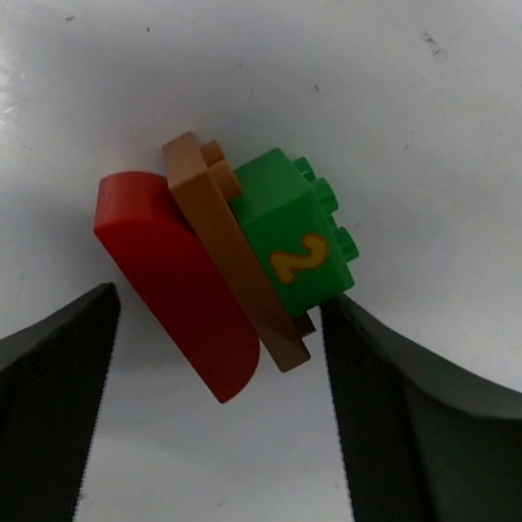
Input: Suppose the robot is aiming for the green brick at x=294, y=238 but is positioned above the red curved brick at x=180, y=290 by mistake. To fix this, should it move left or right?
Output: Right.
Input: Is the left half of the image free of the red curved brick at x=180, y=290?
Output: No.
